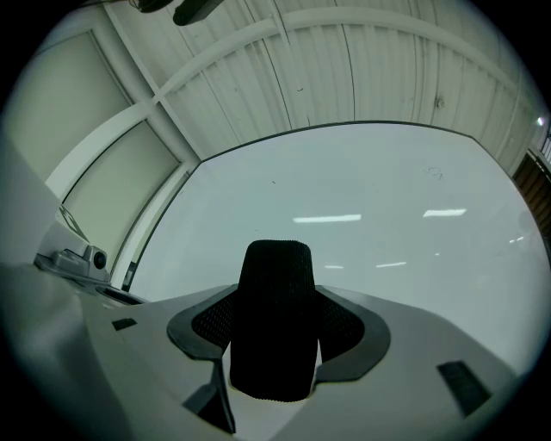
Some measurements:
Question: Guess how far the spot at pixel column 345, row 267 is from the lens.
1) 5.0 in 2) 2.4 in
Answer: 1)

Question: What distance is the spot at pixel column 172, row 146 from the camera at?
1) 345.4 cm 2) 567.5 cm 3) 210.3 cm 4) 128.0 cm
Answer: 4)

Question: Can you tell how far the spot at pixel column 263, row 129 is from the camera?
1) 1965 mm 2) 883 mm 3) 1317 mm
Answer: 3)

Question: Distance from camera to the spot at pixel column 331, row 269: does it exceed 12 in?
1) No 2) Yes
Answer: 1)

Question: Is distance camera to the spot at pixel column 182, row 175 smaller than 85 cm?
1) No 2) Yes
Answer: 1)

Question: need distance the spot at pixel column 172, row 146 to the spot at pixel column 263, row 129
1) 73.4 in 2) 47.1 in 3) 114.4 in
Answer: 2)

